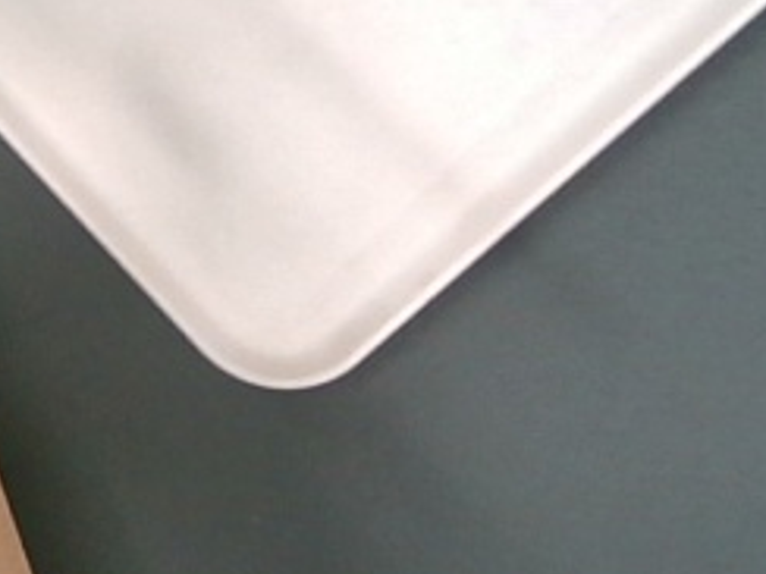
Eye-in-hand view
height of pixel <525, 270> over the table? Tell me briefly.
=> It's 0.0 centimetres up.
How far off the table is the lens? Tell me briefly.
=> It's 35.8 centimetres up.
